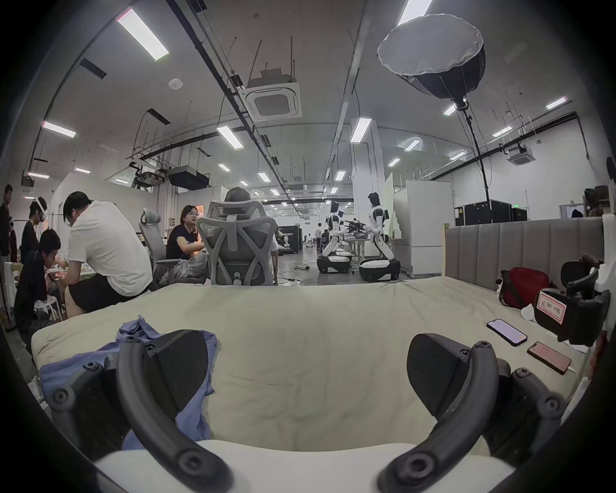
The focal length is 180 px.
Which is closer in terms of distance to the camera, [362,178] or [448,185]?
[448,185]

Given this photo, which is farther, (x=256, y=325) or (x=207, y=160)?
(x=207, y=160)

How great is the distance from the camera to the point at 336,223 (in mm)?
3740

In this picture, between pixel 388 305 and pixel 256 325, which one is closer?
pixel 256 325

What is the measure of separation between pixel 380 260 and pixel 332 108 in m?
4.868

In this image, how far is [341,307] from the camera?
0.725 m

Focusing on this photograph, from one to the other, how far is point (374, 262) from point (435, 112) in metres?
5.663

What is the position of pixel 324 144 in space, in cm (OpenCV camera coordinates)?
(63.3, -410.3, 657.6)

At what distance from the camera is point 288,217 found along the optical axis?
7.784 metres

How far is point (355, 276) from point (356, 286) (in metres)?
2.538

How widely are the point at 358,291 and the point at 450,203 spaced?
122.15 inches

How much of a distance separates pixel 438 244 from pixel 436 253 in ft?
0.561

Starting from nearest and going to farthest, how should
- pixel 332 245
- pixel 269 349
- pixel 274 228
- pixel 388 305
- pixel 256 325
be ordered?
pixel 269 349 < pixel 256 325 < pixel 388 305 < pixel 274 228 < pixel 332 245

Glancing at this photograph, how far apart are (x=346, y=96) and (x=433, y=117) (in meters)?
3.606

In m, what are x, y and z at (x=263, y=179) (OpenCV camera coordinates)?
(-1.925, -2.916, 7.371)

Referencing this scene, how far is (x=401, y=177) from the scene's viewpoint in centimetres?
661.7

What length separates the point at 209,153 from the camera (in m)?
6.386

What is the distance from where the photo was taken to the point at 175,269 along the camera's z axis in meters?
1.400

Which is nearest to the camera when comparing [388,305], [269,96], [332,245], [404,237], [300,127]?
[388,305]

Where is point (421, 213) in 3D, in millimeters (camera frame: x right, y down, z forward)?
(1969, -581, 2787)

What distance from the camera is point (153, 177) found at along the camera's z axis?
16.587 ft

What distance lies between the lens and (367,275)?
2931 mm

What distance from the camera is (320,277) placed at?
3.531 meters
